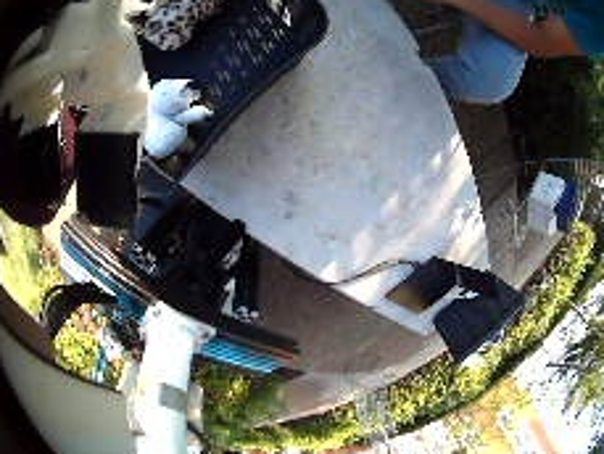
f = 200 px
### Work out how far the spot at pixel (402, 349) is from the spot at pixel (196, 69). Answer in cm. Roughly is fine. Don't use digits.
Three hundred twenty-three centimetres.

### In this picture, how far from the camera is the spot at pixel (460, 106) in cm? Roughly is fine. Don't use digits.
Seventy-seven centimetres.

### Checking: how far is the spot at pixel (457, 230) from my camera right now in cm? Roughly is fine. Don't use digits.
Fifty-eight centimetres.

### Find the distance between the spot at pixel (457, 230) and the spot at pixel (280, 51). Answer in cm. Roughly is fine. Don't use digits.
Seventy-six centimetres.

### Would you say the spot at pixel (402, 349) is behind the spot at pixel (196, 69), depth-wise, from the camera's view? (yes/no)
Yes.

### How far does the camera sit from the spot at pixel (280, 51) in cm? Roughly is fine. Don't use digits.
Twenty-eight centimetres.

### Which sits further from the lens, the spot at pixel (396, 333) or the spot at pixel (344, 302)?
The spot at pixel (396, 333).

